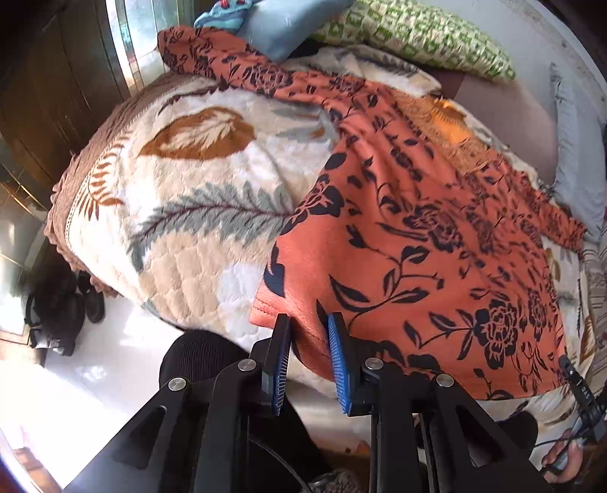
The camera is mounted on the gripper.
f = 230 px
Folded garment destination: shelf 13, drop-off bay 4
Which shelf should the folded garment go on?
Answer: The folded garment should go on shelf 13.
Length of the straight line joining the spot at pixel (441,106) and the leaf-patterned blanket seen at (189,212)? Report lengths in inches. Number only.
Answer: 19.7
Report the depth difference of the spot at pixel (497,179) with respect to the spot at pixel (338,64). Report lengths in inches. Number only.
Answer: -2.1
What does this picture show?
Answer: It shows a black gripper in front of a long-sleeved, floral-printed garment laid out on a bed.
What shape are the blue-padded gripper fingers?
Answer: Long, narrow and tapered
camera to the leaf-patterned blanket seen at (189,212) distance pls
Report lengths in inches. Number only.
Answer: 8.6
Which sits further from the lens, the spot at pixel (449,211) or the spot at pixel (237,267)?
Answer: spot at pixel (449,211)
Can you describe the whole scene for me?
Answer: An orange-red garment with a dark floral print is spread out on a bed covered by a cream blanket with a leaf pattern. Several pillows lie at the far side of the bed, and a pair of dark shoes sits on the floor to the left. Black gripper jaws with blue inner pads reach in from the bottom of the view.
